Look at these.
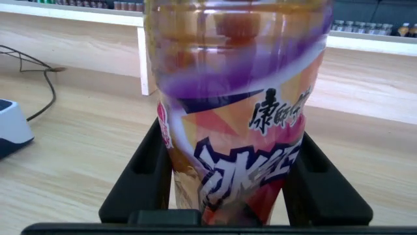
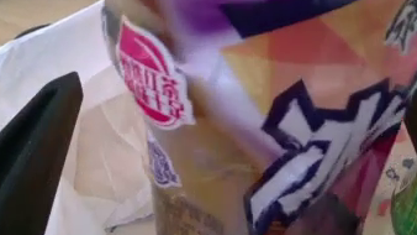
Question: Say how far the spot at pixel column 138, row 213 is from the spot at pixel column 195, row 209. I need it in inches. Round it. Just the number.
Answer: 5

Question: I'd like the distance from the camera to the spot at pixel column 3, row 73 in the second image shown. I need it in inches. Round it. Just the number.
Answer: 6

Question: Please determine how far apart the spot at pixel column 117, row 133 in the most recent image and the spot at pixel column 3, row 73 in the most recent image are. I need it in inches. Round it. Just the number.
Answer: 4

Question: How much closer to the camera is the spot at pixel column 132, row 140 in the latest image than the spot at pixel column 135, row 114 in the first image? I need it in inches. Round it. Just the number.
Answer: 8

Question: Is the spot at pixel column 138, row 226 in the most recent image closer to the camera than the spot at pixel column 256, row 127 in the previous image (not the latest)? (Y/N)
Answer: N

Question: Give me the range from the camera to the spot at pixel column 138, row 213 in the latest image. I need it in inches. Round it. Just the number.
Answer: 8

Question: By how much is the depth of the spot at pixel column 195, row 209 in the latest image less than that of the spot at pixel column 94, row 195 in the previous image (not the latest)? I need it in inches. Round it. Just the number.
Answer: 7

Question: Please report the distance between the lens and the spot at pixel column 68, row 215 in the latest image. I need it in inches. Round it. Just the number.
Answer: 7

